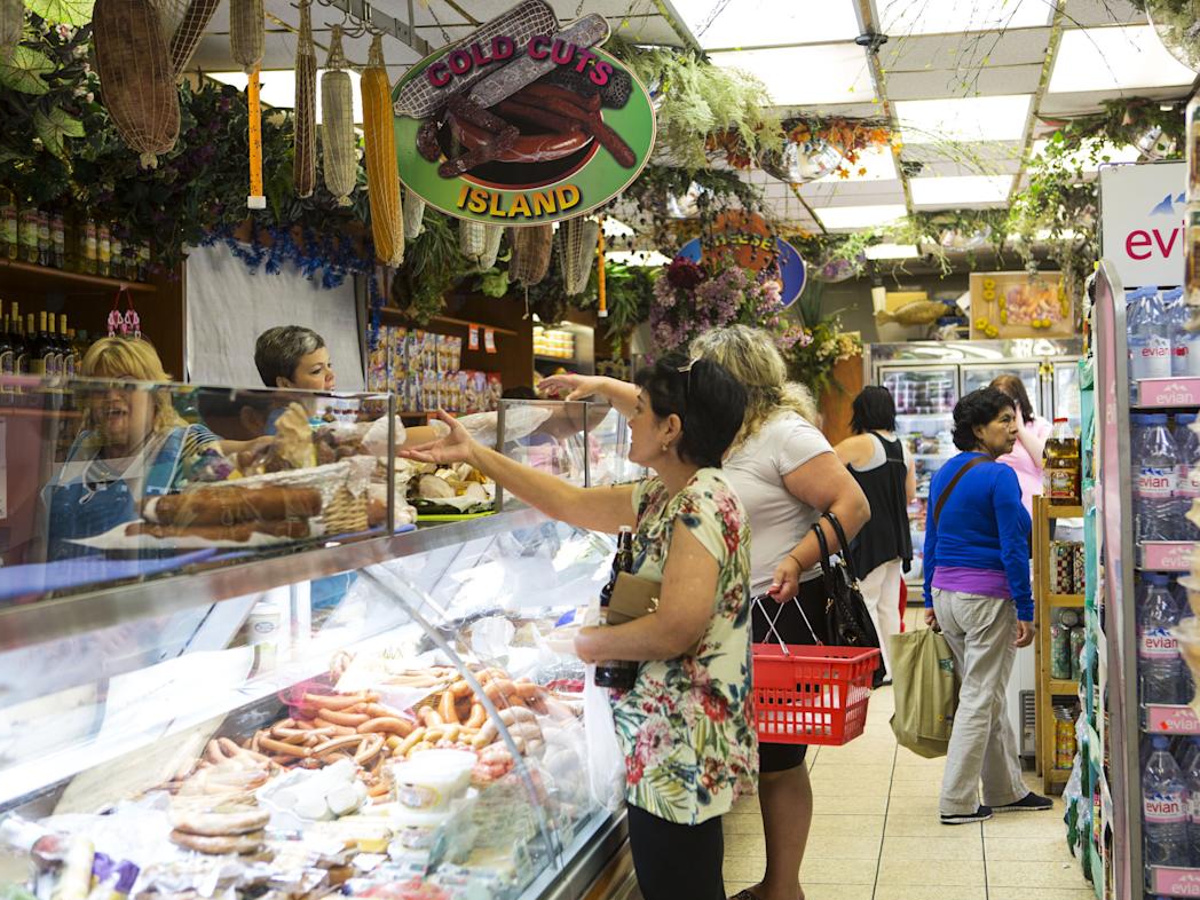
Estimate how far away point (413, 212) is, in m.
4.60
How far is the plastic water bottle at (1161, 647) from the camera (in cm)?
332.8
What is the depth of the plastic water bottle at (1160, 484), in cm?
332.4
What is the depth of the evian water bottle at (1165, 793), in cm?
328.5
